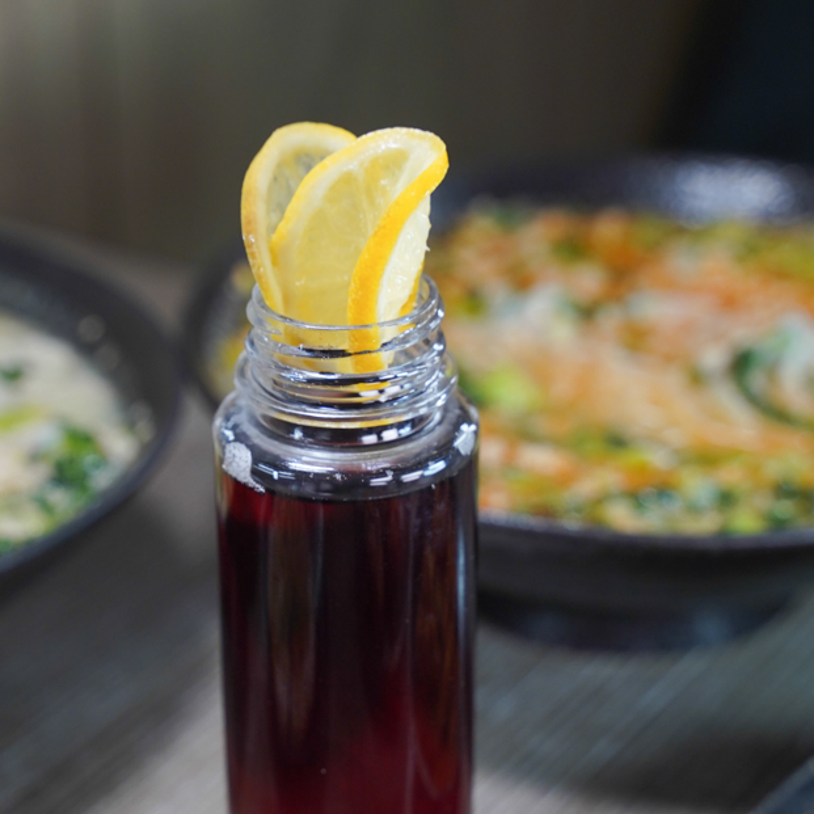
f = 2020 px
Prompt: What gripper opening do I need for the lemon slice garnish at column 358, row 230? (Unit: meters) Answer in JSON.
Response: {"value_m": 0.048}

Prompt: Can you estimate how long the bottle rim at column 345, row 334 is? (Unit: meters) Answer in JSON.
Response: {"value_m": 0.041}

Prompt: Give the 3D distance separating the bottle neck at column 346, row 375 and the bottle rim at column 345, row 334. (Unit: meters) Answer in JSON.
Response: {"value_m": 0.009}

